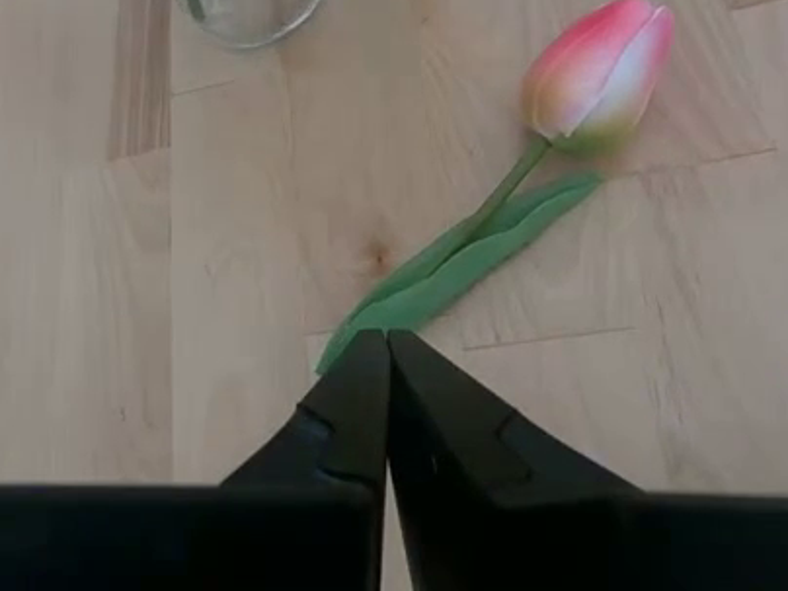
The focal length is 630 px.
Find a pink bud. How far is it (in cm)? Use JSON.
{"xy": [590, 82], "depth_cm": 16.2}
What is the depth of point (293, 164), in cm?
21.1
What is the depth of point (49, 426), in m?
0.211
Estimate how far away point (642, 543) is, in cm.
3.5
